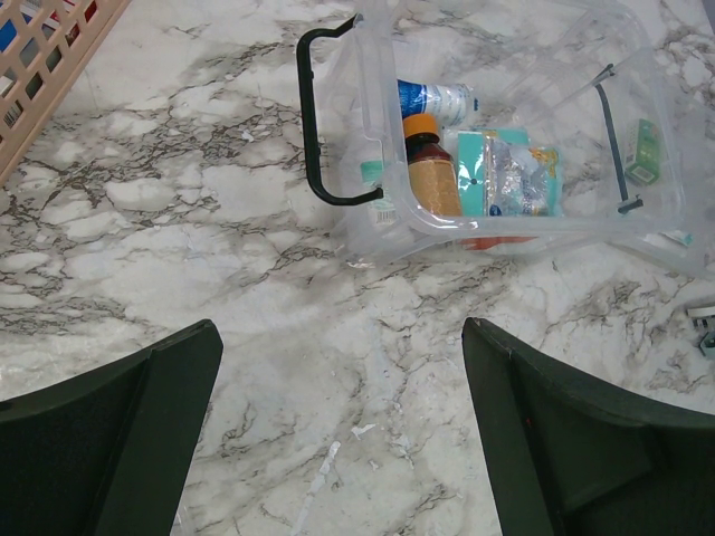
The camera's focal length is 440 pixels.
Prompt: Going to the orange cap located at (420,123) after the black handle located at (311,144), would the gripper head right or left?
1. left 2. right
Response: 2.

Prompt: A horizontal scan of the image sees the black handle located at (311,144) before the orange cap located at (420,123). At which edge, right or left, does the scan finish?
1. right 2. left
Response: 1.

